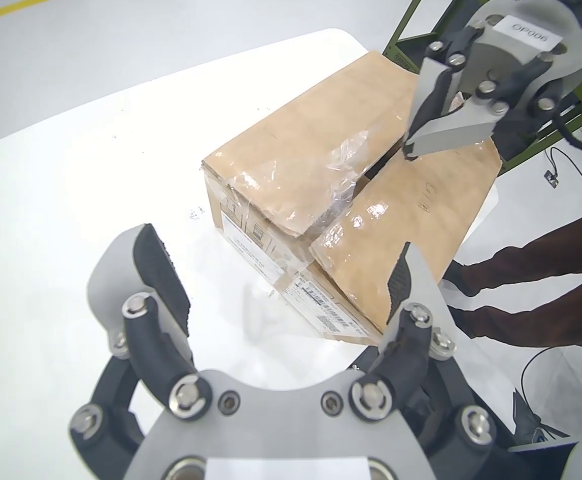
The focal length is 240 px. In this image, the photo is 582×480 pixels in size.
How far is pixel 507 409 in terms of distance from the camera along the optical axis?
0.642 metres

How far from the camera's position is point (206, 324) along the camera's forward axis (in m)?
0.324

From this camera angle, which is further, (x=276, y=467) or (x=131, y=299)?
(x=131, y=299)

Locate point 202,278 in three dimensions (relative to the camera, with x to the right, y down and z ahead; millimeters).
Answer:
(-126, 55, 342)

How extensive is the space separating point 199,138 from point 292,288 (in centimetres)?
31.4

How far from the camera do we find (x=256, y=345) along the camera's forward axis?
32.9cm

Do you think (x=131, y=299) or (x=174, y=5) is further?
(x=174, y=5)

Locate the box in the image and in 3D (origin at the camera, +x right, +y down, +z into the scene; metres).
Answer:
(293, 164), at (0.002, -0.074, 0.238)

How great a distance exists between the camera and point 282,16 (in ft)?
5.608

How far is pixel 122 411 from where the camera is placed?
0.067 meters

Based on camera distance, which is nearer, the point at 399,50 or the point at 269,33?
the point at 399,50

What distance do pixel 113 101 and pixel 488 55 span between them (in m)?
0.528

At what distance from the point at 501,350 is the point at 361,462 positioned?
1.456m

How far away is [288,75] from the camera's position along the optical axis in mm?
512

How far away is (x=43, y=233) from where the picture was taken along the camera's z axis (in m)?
0.313

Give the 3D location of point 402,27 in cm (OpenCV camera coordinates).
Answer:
(41.9, -79.2, 84.7)

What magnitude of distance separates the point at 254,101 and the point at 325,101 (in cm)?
25.1

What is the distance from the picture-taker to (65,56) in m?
1.170
